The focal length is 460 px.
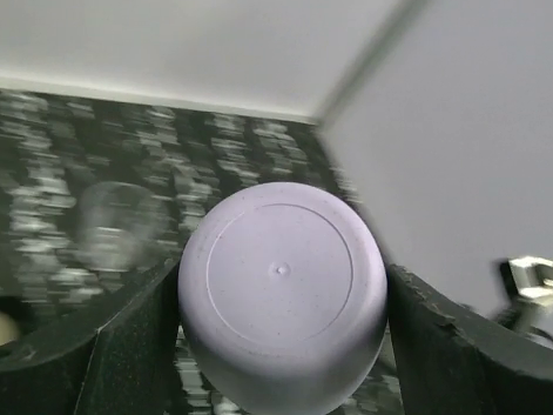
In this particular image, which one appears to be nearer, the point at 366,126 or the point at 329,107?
the point at 366,126

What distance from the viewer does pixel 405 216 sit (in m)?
0.905

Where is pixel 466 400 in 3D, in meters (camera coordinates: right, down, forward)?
(0.034, 0.034, 0.079)

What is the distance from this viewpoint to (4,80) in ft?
2.236

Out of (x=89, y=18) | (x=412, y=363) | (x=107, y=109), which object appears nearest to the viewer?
(x=412, y=363)

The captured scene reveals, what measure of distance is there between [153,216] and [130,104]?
23.6 centimetres

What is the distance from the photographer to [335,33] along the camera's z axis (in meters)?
0.895

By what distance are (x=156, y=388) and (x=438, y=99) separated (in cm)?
83.8

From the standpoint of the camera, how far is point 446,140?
32.72 inches

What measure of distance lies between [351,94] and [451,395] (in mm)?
974

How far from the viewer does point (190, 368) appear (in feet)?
1.828

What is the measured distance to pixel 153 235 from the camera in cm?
65.0

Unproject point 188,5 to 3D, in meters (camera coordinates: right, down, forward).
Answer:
(-0.135, -0.312, 0.717)

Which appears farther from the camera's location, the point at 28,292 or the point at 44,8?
the point at 44,8

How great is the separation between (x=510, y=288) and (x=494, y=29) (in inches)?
21.23

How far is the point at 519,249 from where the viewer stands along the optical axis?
0.734 metres

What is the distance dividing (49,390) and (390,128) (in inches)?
36.42

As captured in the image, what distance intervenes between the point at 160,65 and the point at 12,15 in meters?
0.228

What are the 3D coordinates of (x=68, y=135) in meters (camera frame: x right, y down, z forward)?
(-0.304, -0.105, 0.682)

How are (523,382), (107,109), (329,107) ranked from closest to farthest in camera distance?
(523,382) < (107,109) < (329,107)

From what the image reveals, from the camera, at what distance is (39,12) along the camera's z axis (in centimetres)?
63.9

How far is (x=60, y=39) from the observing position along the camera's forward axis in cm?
68.2
